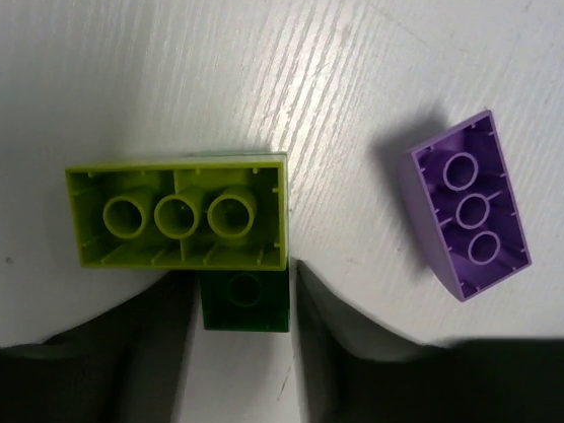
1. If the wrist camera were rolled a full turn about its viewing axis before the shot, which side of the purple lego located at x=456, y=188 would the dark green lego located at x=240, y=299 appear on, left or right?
Left
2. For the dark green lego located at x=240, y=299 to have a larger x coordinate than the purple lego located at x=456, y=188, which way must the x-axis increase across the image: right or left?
Left
